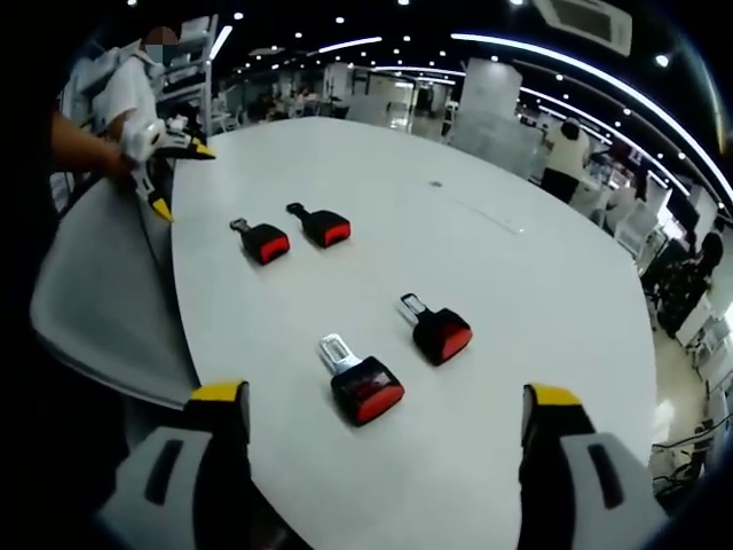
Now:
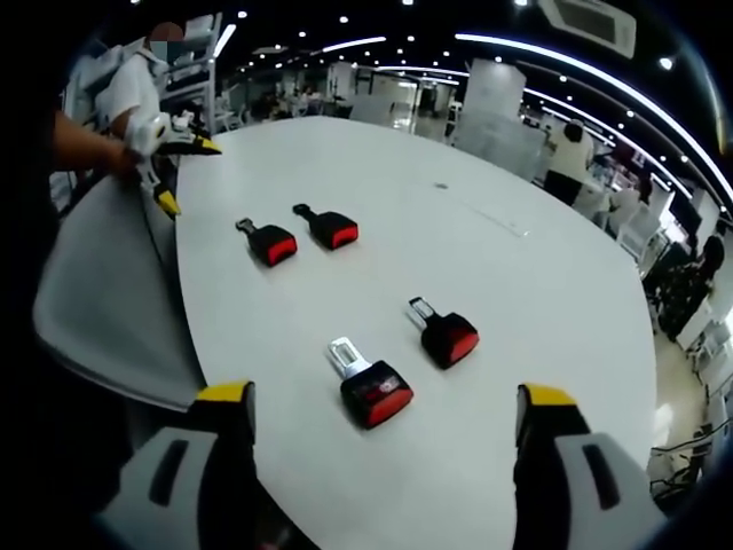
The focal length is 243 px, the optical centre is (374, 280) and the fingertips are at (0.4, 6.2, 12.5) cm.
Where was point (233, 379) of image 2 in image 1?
[227, 379]
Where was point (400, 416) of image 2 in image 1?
[391, 413]
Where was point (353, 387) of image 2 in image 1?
[343, 383]
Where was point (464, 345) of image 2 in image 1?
[457, 341]
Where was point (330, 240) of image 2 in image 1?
[322, 237]
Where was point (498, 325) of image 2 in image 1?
[492, 322]
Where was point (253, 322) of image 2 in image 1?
[246, 320]
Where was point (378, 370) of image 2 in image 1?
[368, 366]
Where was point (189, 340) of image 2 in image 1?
[183, 341]
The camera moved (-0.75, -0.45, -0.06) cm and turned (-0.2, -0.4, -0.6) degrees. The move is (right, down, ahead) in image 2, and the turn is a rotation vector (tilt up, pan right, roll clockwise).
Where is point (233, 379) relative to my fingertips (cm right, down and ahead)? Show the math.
Match in image 1: (227, 379)
Lens distortion: too large to triangulate
Depth by eye: about 19.1 cm
Right of the camera: about -13.6 cm
Down from the camera: about 9.5 cm
From the fingertips = (right, down, depth) - fingertips = (-13.6, 9.5, 19.1) - (0.4, 6.2, 12.5) = (-14.0, 3.3, 6.6) cm
Between the fingers? no
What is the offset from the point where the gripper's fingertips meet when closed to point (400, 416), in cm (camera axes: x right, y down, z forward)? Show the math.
Match in image 1: (391, 413)
Lens distortion: too large to triangulate
Depth by eye: about 19.0 cm
Right of the camera: about 2.3 cm
Down from the camera: about 12.0 cm
From the fingertips = (right, down, depth) - fingertips = (2.3, 12.0, 19.0) - (0.4, 6.2, 12.5) = (1.9, 5.8, 6.5) cm
Between the fingers? no
